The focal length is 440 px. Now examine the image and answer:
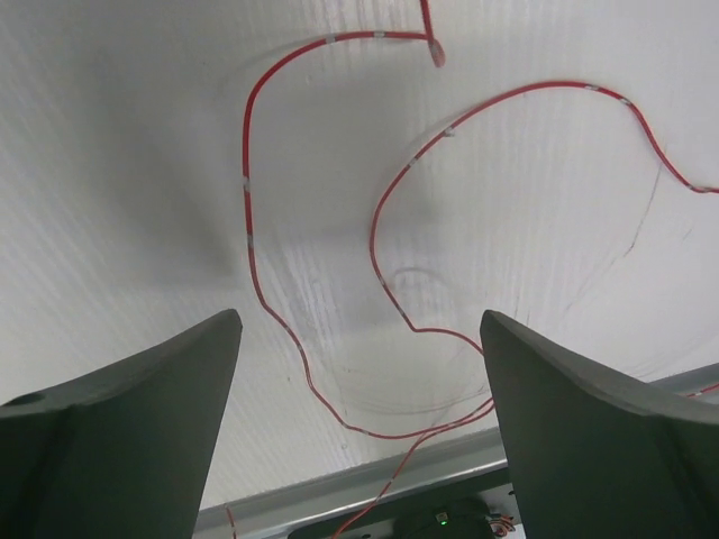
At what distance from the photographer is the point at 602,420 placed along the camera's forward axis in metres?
0.076

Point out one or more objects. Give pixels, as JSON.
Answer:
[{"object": "long red cable", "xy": [382, 281]}]

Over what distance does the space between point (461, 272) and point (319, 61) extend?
0.097 meters

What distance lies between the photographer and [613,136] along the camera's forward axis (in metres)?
0.156

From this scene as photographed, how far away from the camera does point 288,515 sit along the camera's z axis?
259 mm

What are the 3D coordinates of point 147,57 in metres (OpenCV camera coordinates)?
(-0.056, -0.057, 0.113)

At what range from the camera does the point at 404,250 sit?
0.166m

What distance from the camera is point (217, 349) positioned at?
13.0 cm

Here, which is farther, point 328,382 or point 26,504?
point 328,382

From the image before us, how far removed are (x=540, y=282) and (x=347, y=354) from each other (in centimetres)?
9.0

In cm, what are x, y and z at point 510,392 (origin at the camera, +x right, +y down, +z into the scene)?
(4.2, 3.3, 12.2)

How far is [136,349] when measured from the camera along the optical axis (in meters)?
0.167

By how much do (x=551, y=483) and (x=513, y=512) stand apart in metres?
0.262

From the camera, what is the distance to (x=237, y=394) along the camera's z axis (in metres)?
0.193

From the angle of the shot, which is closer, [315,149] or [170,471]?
[170,471]

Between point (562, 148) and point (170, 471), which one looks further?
point (562, 148)

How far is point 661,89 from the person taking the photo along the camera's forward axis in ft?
0.489

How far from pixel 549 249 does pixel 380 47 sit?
0.107 m
